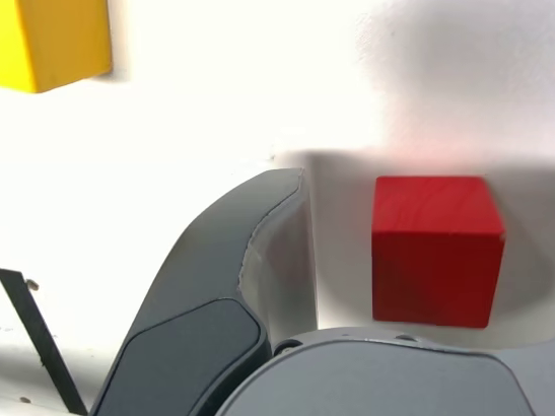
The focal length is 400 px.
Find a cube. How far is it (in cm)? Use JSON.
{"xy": [436, 255], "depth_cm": 12.4}
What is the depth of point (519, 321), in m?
0.180
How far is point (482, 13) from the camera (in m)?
0.122
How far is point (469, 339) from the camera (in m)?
0.191
